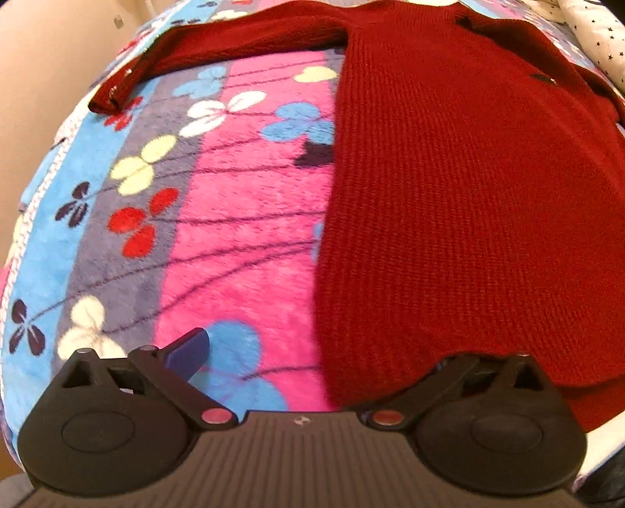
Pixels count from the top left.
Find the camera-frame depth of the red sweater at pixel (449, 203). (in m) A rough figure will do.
0.17 m
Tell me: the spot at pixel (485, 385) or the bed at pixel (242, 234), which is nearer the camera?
The spot at pixel (485, 385)
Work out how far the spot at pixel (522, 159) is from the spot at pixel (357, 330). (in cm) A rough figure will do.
21 cm
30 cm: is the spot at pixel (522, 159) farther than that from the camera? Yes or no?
No
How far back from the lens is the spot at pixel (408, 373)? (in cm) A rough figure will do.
14 cm
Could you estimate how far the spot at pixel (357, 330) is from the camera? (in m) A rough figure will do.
0.15 m
